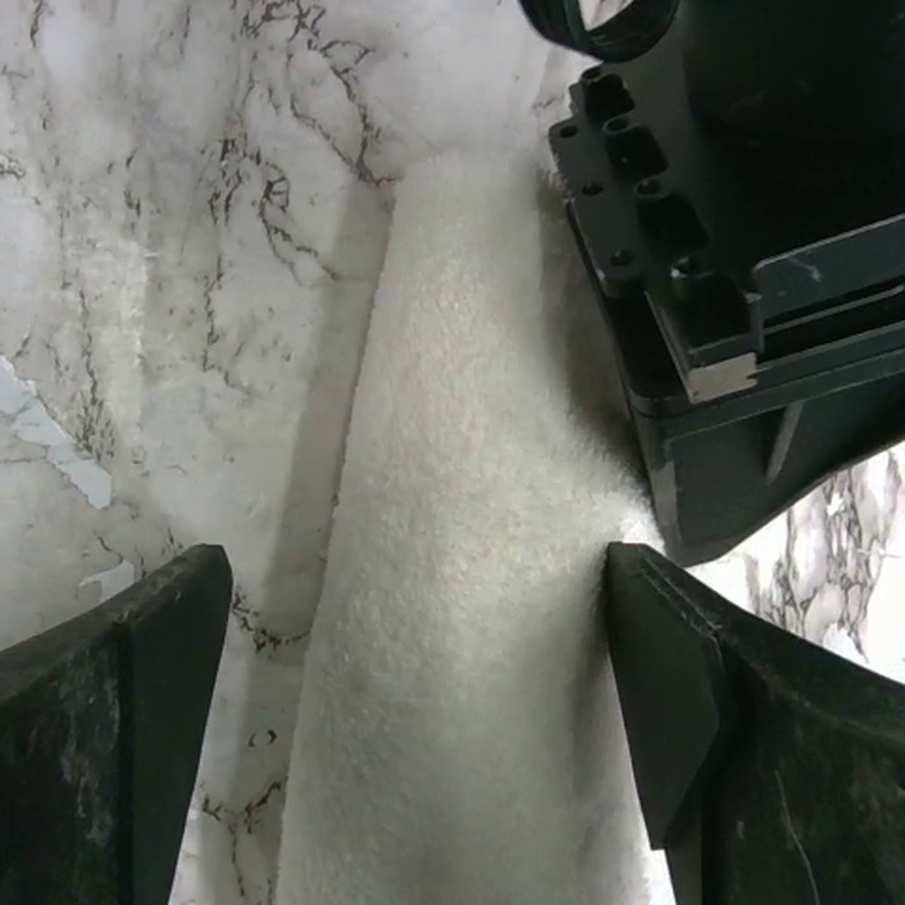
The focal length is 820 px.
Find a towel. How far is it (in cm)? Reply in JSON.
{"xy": [462, 800], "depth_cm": 14.3}
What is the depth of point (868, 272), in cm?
10.6
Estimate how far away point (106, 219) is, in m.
0.153
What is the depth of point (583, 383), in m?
0.162
